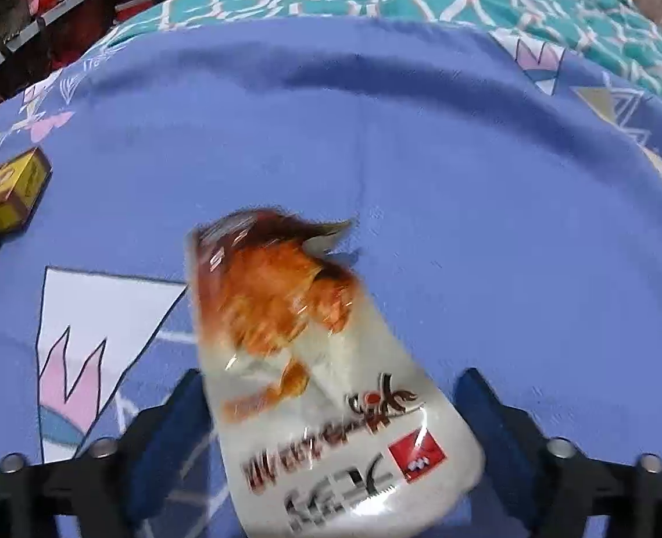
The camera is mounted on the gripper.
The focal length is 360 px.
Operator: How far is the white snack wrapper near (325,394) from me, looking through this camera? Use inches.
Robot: 3.8 inches
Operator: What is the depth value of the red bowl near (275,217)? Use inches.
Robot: The camera can't see the red bowl from here.
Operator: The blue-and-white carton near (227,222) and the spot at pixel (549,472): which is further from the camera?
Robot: This image doesn't seem to have a blue-and-white carton in it.
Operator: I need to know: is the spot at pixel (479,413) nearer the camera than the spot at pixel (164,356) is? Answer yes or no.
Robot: Yes
